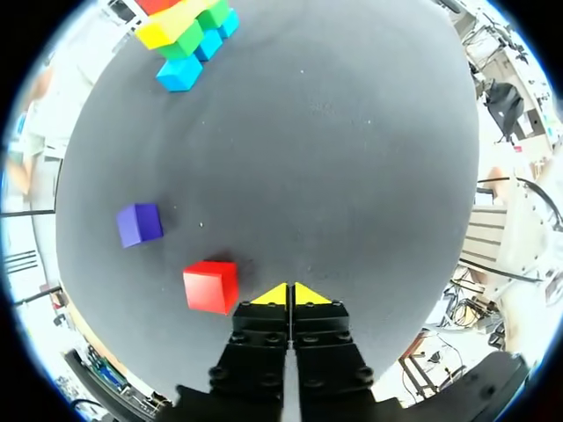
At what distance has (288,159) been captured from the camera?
5.15 inches

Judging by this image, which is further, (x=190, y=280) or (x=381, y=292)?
(x=381, y=292)

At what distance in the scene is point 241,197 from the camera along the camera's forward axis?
133 mm

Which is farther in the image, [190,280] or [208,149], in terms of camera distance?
[208,149]

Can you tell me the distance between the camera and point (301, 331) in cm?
7.0

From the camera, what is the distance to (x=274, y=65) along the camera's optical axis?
12.8 centimetres

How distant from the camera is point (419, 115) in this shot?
0.413 feet

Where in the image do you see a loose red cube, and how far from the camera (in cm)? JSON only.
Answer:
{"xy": [209, 287], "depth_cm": 10.6}

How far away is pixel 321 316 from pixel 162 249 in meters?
0.145

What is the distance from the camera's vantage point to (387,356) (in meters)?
0.132

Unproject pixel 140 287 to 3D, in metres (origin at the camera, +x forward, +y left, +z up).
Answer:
(0.139, 0.160, -0.077)

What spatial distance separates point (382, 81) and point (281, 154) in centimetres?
12.5

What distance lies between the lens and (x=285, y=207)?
132 millimetres

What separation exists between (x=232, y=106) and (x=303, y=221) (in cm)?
11.1

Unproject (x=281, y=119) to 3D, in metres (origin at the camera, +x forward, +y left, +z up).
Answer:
(0.130, 0.006, 0.074)

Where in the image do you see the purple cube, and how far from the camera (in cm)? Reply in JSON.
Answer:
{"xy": [140, 225], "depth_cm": 10.9}

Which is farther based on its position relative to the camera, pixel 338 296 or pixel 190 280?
pixel 338 296

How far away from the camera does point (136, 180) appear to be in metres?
0.136

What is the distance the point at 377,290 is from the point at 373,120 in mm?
140
